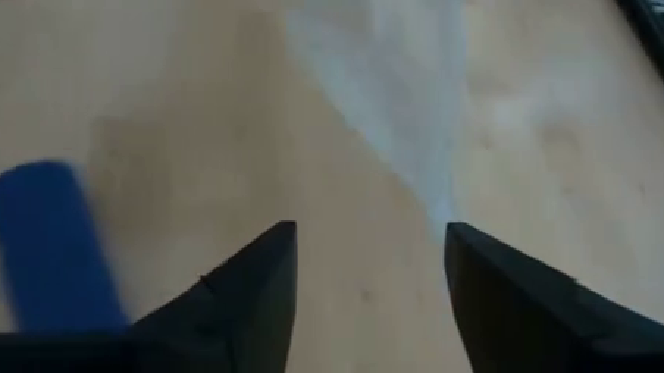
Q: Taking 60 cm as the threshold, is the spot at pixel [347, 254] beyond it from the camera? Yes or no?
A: no
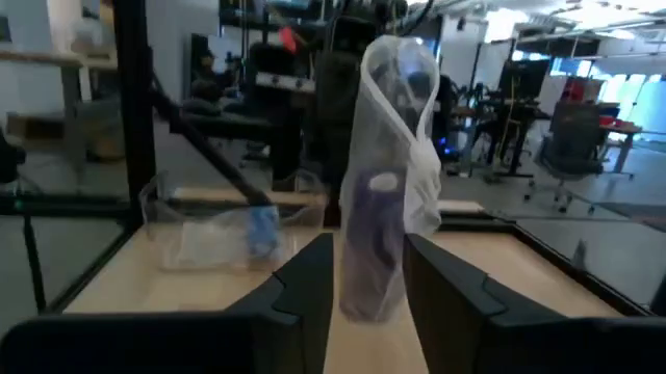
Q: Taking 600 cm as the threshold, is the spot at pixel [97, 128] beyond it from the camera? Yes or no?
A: no
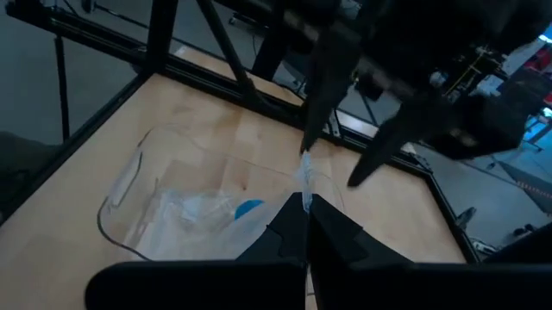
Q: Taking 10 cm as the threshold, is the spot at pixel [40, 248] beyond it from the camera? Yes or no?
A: yes
